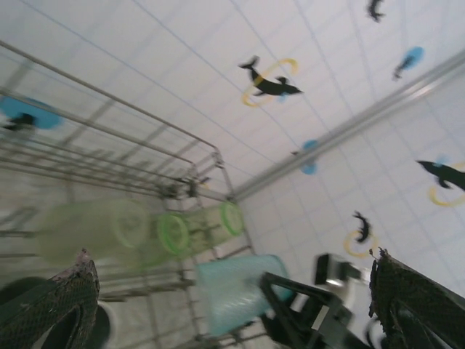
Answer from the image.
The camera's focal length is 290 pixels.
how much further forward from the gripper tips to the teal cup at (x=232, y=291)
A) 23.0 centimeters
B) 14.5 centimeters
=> B
